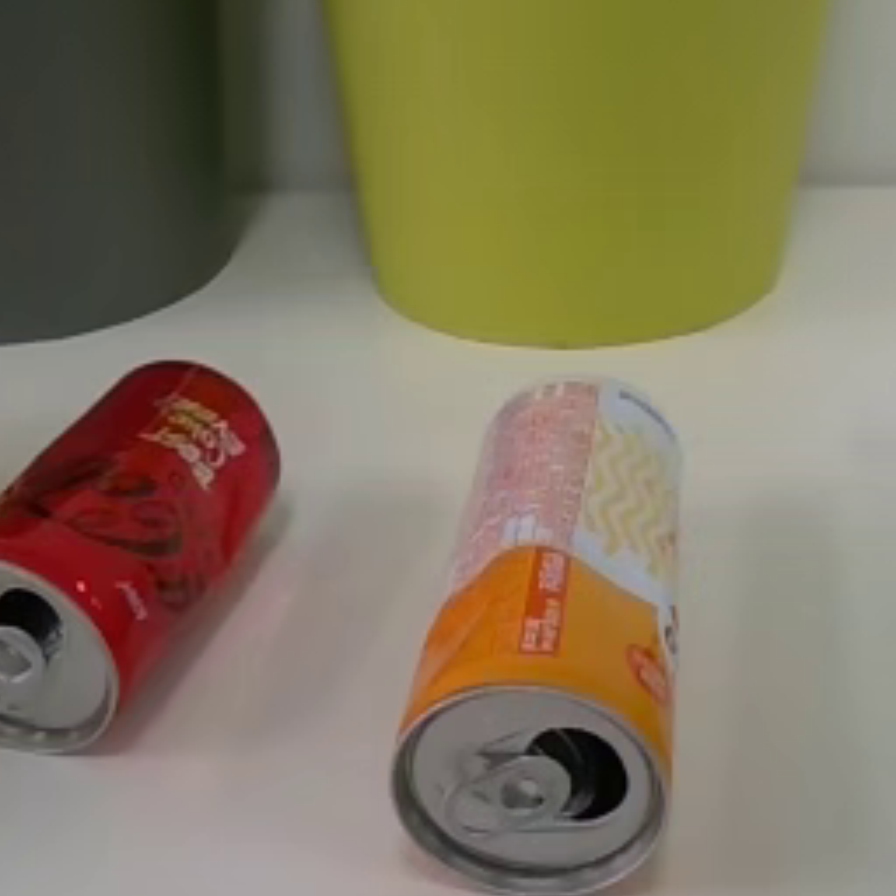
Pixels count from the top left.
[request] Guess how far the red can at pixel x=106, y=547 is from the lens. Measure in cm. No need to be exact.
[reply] The red can at pixel x=106, y=547 sits about 30 cm away.
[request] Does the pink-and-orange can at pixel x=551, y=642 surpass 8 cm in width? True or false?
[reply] false
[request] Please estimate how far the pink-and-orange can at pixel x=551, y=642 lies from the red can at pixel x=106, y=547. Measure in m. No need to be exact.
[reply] My estimate is 0.11 m.
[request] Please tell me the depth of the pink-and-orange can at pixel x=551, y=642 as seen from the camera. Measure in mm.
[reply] Estimated at 254 mm.
